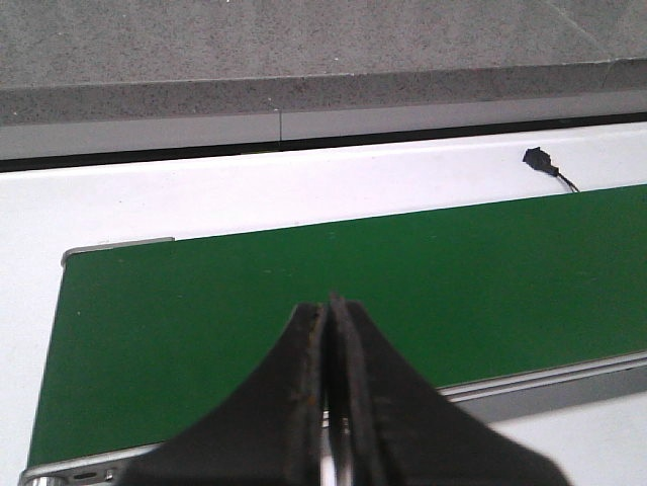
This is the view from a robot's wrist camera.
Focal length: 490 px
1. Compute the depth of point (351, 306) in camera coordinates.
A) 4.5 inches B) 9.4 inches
A
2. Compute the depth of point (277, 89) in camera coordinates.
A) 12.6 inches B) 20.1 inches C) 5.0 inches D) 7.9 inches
B
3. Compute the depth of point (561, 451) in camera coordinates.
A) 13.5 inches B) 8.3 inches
A
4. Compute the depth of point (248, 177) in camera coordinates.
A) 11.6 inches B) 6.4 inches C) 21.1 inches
C
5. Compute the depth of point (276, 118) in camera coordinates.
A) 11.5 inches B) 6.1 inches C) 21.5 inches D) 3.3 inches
C
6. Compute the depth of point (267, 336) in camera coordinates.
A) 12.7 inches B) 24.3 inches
A
